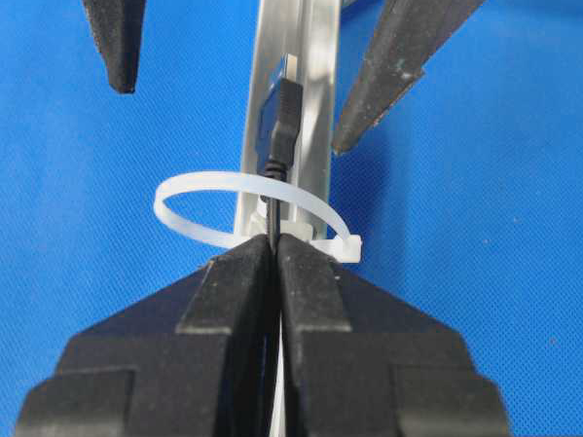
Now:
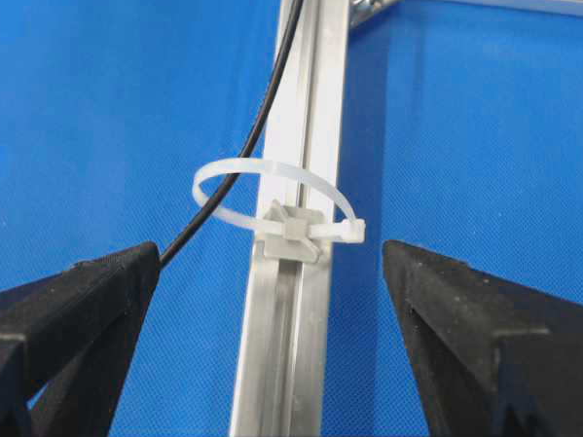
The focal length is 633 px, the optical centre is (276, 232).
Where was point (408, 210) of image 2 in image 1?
[409, 217]
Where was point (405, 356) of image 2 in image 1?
hidden
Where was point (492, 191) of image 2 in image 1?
[504, 193]
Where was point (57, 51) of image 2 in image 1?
[8, 36]
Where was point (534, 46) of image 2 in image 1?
[549, 27]
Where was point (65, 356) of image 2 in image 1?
on the gripper
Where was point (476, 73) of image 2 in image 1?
[484, 58]
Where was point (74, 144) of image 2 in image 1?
[27, 144]
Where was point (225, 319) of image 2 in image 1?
hidden
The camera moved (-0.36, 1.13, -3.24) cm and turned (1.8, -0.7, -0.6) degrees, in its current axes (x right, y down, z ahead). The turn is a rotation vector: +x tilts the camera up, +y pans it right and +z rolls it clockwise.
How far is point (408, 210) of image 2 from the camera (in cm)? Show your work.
Same point in image 1: (409, 217)
Lens distortion: small
With the camera's turn undone = (409, 217) rotated by (-1.8, 0.7, 0.6) degrees = (417, 238)
Disparity in y = 238 - 210 = 28 px
Pixels from centre = 238 - 232 = 6 px
Depth = (focal length * move down - pixels from centre * move ahead) / disparity = (633 * 1.13 - 6 * (-3.24)) / 28 = (715.29 - (-19.44)) / 28 = 734.73 / 28 = 26.2 cm
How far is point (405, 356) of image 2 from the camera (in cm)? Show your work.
Same point in image 1: hidden, so can't triangulate
Depth by eye ≈ 24.1 cm
